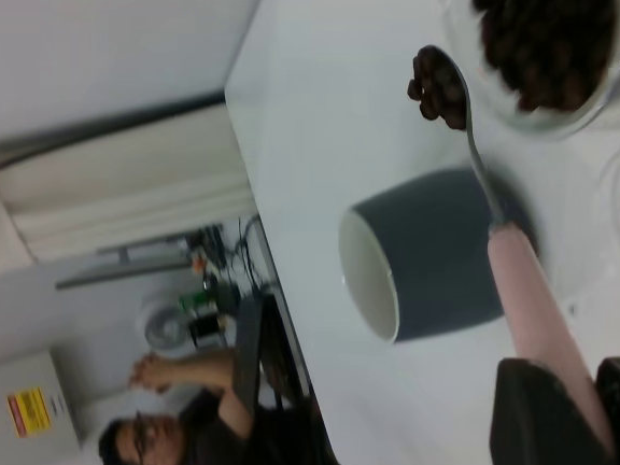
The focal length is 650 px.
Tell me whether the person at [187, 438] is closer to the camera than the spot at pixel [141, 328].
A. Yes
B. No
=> A
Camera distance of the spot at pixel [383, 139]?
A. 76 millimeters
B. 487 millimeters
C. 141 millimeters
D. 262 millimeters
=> B
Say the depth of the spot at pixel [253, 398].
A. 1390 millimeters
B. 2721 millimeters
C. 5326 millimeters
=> A
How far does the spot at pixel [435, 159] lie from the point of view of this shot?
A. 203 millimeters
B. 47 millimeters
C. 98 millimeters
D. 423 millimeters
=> D
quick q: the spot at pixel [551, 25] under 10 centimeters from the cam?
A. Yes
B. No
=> B
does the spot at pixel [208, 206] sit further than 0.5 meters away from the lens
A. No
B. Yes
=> B
